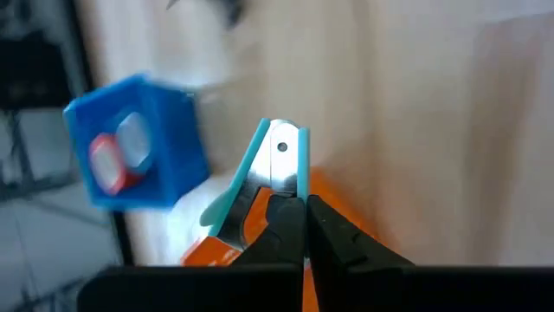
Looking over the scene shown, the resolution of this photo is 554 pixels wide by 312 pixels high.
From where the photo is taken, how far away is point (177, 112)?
255 mm

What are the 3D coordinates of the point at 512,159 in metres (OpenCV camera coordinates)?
(0.124, 0.001, 0.148)

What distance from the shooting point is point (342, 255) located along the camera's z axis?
63 mm

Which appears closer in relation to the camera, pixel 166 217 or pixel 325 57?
pixel 325 57

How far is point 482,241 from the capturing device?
0.534ft

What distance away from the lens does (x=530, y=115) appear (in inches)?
5.50

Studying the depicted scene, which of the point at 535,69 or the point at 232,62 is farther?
the point at 232,62

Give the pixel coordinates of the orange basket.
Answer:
[325,195]

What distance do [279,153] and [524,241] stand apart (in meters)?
0.148

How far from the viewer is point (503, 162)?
0.149 m

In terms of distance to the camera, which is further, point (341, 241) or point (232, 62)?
point (232, 62)

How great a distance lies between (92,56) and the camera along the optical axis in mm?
336

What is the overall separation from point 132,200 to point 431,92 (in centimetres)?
25.5

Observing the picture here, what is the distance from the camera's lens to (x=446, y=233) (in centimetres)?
17.2

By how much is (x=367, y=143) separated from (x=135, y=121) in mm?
193

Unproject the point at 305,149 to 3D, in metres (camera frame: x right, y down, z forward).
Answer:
(0.010, -0.004, 0.113)

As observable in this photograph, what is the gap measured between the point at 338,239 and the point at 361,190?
13.2cm

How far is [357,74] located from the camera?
0.590ft
